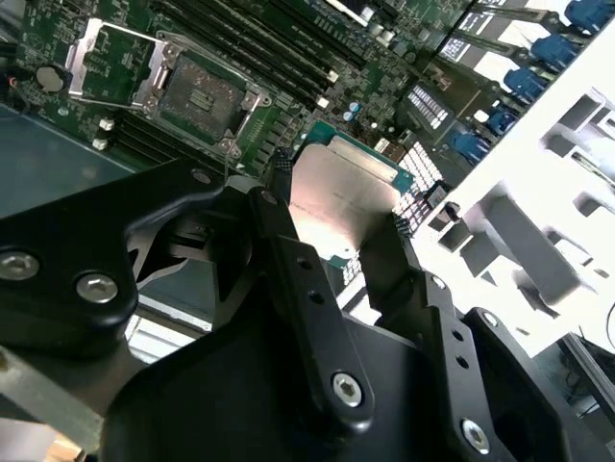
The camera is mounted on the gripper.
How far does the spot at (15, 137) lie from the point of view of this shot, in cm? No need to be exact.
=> The spot at (15, 137) sits about 30 centimetres away.
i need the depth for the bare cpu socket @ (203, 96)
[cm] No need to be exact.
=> It's about 32 centimetres away.
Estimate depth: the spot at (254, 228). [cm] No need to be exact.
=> Around 10 centimetres.
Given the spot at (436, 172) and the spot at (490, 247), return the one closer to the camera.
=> The spot at (436, 172) is closer.
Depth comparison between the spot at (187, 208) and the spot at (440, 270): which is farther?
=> the spot at (440, 270)
